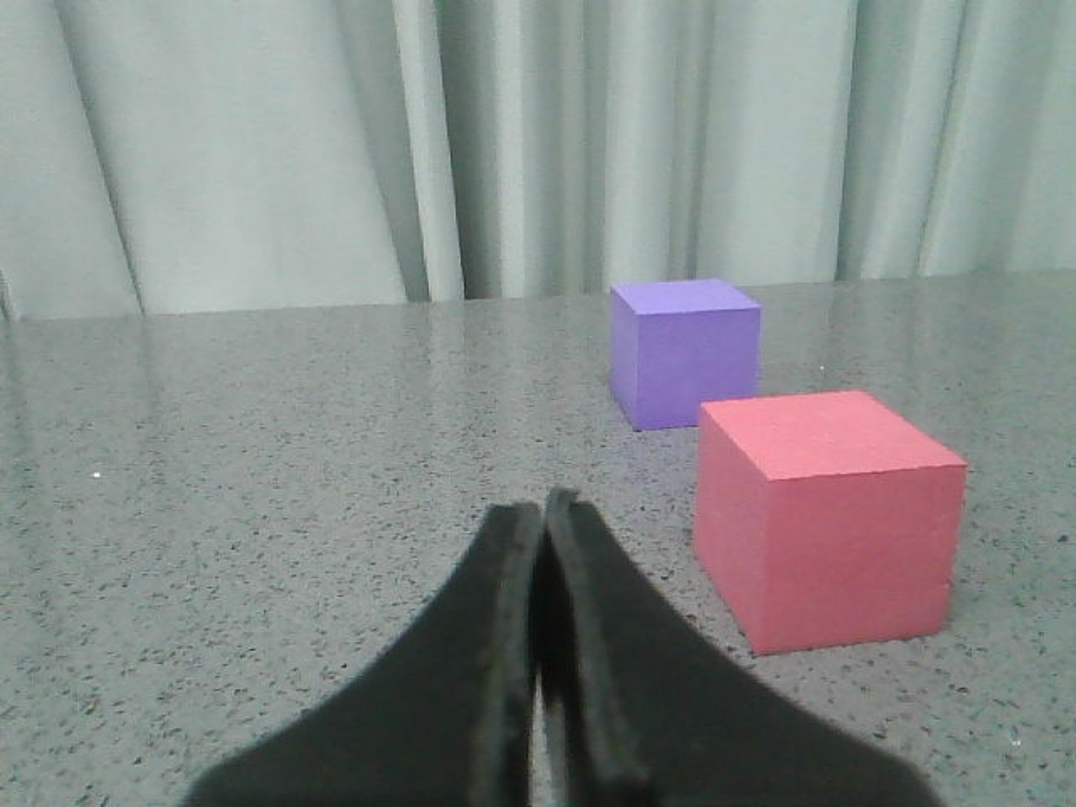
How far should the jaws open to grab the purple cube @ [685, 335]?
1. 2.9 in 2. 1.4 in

1

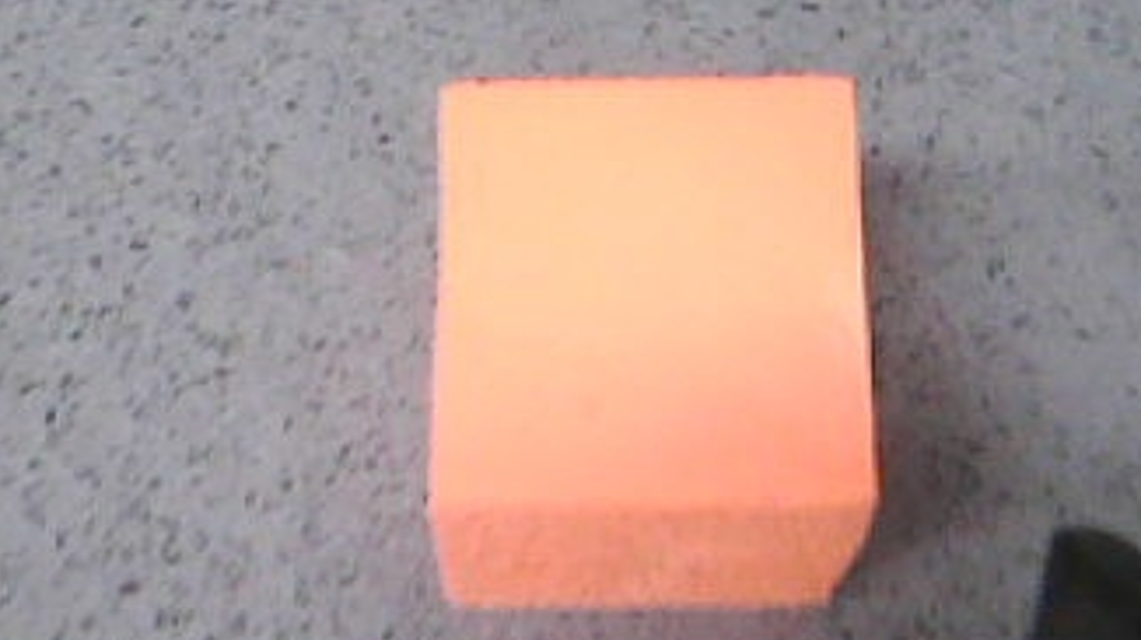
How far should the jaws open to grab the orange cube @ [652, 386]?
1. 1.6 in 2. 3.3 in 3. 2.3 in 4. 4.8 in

3

